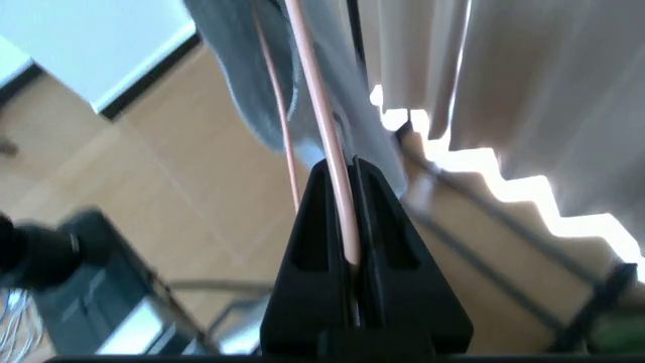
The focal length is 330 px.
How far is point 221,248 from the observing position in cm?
121.2

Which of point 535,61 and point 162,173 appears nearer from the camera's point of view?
point 535,61

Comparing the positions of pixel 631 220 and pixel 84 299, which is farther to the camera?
pixel 631 220

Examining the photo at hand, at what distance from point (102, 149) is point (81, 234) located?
138.0 centimetres

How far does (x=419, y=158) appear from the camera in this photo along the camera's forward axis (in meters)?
1.110

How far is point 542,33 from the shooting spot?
0.559m

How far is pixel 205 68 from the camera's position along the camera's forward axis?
159.7 cm

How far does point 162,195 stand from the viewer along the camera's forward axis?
1.395 metres

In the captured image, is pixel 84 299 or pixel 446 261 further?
pixel 446 261

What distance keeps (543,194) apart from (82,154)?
2.018 metres

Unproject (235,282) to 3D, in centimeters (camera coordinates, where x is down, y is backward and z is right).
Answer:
(35.8, -114.2, -29.9)

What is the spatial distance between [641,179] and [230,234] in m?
1.175

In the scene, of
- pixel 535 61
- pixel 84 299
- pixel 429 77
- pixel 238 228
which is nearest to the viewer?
pixel 84 299

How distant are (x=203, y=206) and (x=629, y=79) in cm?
128.5

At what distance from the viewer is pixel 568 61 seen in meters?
0.570

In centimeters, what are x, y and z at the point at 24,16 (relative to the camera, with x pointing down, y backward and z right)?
(-65.1, -126.7, -116.7)

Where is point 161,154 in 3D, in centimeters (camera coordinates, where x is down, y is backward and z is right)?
(-12.3, -148.4, -72.6)

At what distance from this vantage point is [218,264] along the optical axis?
119.0 cm

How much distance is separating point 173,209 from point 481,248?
115.9 cm

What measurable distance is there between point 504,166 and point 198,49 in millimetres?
1512

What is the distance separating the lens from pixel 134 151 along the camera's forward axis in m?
1.544

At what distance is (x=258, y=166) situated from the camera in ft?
4.264

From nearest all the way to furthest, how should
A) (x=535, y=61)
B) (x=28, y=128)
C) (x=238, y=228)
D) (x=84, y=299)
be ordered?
(x=84, y=299) < (x=535, y=61) < (x=238, y=228) < (x=28, y=128)
